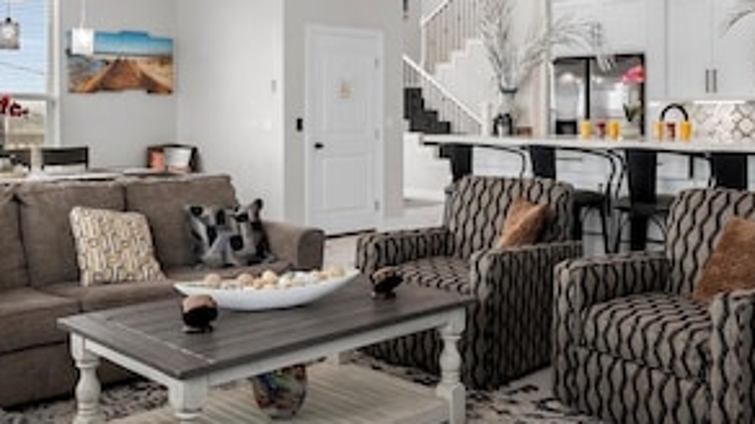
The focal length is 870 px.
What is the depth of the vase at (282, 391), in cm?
313.9
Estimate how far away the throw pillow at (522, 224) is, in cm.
412.9
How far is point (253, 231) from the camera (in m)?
4.426
